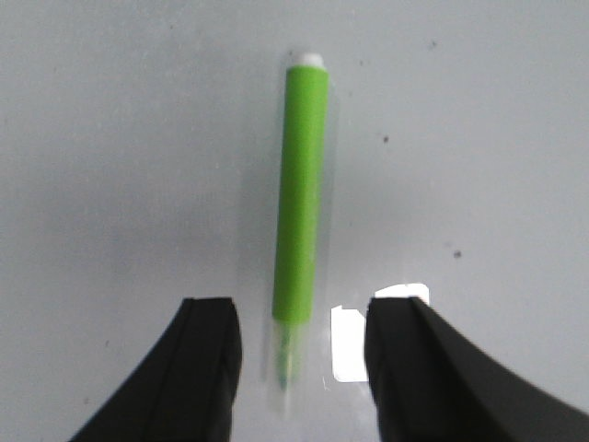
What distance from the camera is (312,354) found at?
0.620 feet

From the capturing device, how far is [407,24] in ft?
0.60

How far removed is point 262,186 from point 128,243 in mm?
60

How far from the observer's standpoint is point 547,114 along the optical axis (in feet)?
0.61

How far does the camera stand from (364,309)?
7.33 inches

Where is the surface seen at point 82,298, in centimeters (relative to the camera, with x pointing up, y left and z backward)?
(-3.6, 8.6, -18.7)

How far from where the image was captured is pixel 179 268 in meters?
0.19

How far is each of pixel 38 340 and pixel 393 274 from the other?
14.9cm

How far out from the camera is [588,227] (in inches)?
7.42

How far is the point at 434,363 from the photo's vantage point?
0.291ft

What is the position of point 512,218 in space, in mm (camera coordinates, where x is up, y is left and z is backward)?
(-3, -91, -188)

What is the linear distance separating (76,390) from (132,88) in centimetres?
12.6

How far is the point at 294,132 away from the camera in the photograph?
176mm

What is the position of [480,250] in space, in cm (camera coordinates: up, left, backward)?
(-1.6, -7.8, -18.8)

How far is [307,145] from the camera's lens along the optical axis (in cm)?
17.6

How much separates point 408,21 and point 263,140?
0.07m

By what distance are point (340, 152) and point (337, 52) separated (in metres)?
0.04

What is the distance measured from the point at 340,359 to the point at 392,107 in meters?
0.11
